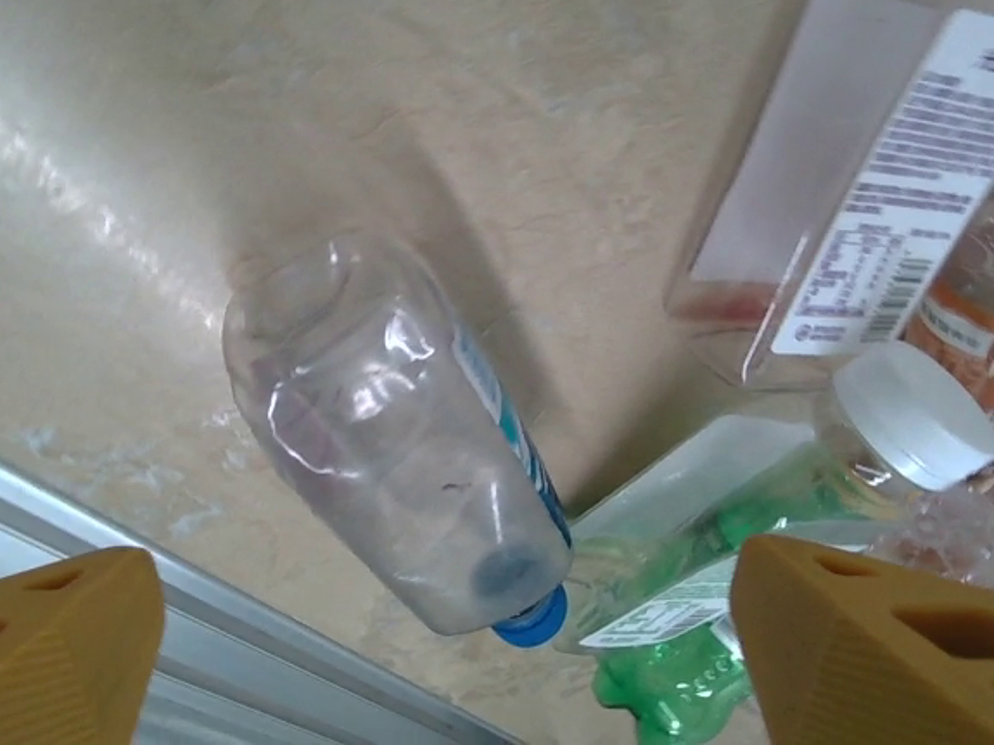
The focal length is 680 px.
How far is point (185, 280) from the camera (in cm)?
17.2
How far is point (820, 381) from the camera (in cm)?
20.6
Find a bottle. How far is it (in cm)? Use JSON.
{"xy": [374, 400], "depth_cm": 15.2}
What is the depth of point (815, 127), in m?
0.205
